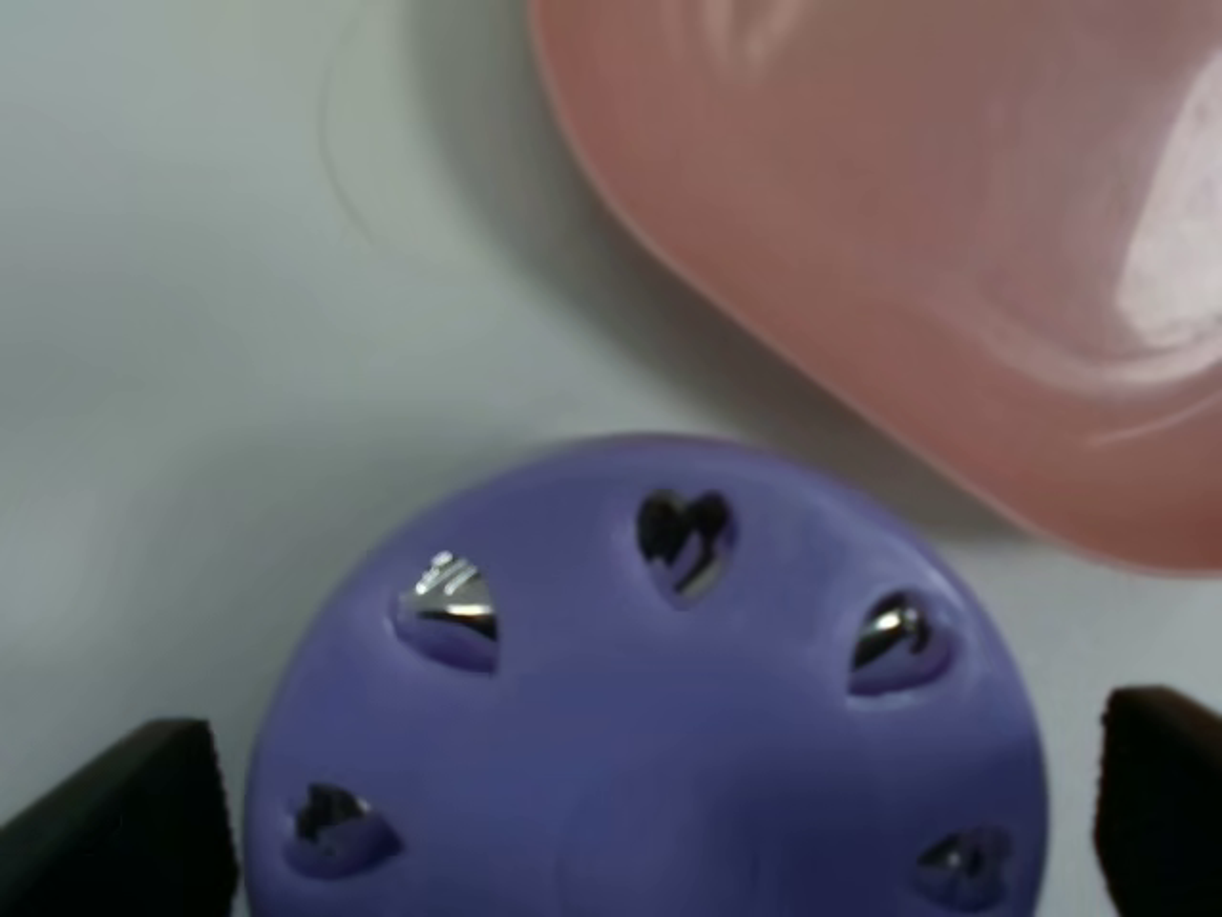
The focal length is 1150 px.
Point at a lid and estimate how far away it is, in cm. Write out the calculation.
Pixel: (650, 810)
Edge pixels: (283, 676), (1018, 676)
Apparent size = 1018 − 283 = 735 px
Physical size ≈ 6.4 cm
Distance from the camera = focal length × physical size ÷ apparent size = 1150 × 6.4 ÷ 735 = 10.0 cm
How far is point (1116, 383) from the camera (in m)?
0.154
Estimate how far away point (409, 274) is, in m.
0.144
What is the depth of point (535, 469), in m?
0.098
